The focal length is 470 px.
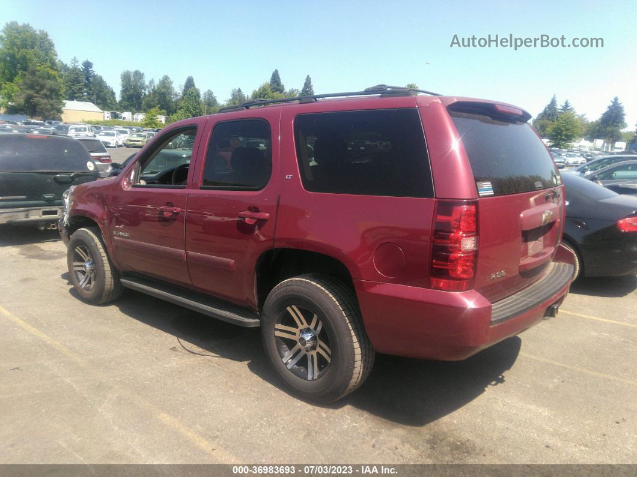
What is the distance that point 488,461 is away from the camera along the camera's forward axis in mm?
2604

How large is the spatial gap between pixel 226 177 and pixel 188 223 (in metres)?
0.50

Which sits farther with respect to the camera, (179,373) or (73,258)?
(73,258)

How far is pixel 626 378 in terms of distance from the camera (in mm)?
3586

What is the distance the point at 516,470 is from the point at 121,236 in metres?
3.84

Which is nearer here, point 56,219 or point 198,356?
point 198,356

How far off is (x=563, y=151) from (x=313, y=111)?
5312 centimetres

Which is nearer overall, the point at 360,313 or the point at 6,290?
the point at 360,313

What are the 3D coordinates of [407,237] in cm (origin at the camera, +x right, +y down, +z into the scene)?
(50, 0, 265)

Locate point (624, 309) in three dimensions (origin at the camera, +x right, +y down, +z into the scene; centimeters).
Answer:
(336, 78, 516)

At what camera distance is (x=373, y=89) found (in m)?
3.24

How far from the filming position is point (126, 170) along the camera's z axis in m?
4.57

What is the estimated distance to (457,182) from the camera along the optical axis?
8.47 ft

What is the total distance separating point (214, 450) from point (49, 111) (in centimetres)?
8317

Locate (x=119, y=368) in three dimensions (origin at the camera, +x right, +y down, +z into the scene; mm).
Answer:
(-1550, 1017, 3668)

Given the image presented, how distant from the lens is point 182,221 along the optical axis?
3885mm

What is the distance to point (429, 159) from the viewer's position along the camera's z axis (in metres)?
2.68

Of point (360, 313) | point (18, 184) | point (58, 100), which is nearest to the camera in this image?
point (360, 313)

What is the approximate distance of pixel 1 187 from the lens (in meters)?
7.46

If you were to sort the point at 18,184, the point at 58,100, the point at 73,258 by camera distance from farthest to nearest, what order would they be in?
the point at 58,100, the point at 18,184, the point at 73,258

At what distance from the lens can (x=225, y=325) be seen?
15.4ft

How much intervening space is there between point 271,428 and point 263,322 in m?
0.79

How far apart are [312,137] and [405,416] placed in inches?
77.5
